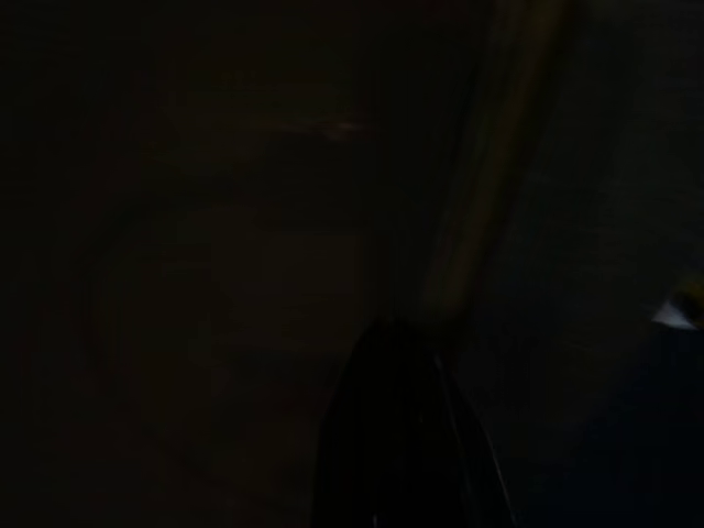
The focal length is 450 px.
Prompt: I need the actual distance from the point at <453, 319> to the point at <449, 377>, not the on-screen one.
Response: approximately 0.7in

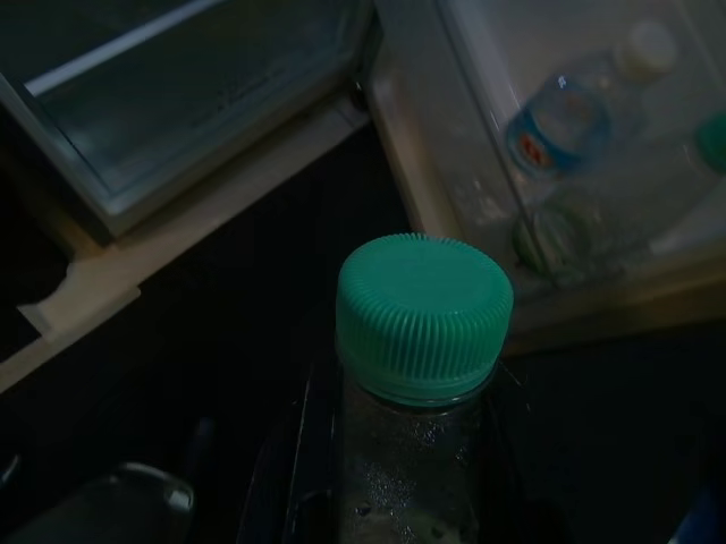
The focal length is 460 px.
Prompt: I need the actual distance from the point at <108, 158> to the point at <168, 239>, not the on-screen one.
Response: approximately 6.4in

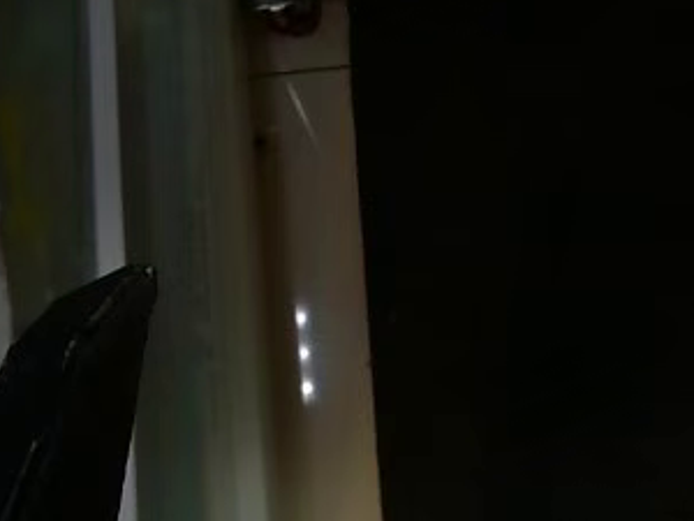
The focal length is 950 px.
Prompt: I need the actual distance from the point at <299, 297> to the point at <331, 116>, not the on-screen one.
Response: approximately 5.7in

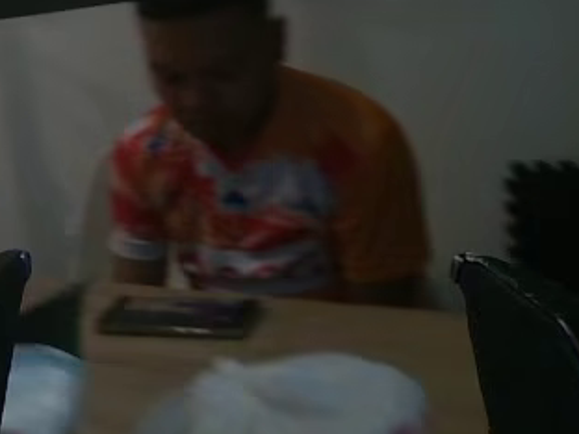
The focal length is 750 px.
Prompt: I need the actual distance from the point at <303, 266> to the point at <225, 236>, not the on-screen one.
Response: approximately 4.1in

